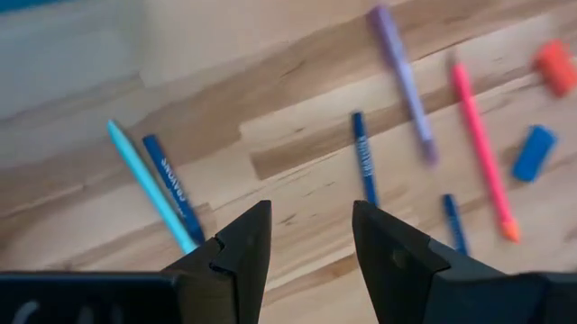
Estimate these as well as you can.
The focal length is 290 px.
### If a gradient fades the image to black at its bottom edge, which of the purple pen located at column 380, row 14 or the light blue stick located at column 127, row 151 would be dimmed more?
The light blue stick.

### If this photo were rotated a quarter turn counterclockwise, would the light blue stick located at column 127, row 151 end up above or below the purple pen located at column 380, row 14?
Below.

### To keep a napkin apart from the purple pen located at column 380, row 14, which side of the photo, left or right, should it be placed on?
Left.

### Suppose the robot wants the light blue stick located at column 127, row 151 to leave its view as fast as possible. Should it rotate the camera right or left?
Right.

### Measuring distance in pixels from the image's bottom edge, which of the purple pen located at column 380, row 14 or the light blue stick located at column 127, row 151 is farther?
The purple pen.

